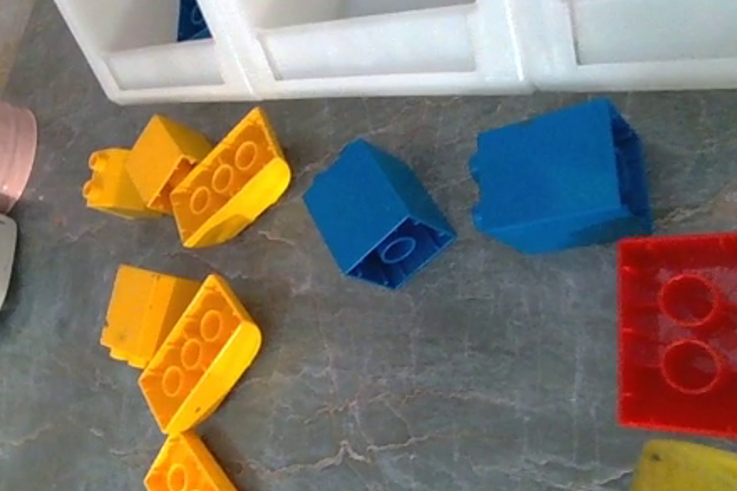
(1) Sideways bump of the red brick at (697,332) with the gripper: leading edge is left or right, camera view?
Solution: right
(2) Which direction, right or left, in the camera's frame, would you tell someone to slide the red brick at (697,332) so it sits level with the gripper side to side?
Solution: left
